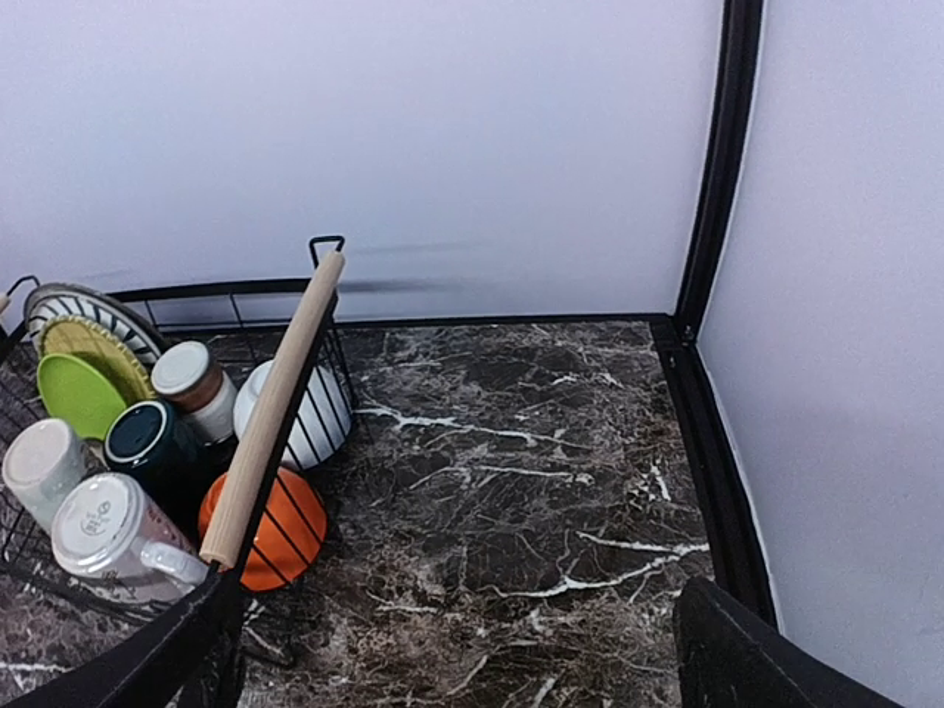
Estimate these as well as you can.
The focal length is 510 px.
From the camera's view, which way should the gripper move to reach the mug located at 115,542: right or left?
Answer:
Left
If this image were projected onto a see-through screen, is the orange bowl located at 283,553 on the right or left for viewers on the projector's side?
Answer:
Left
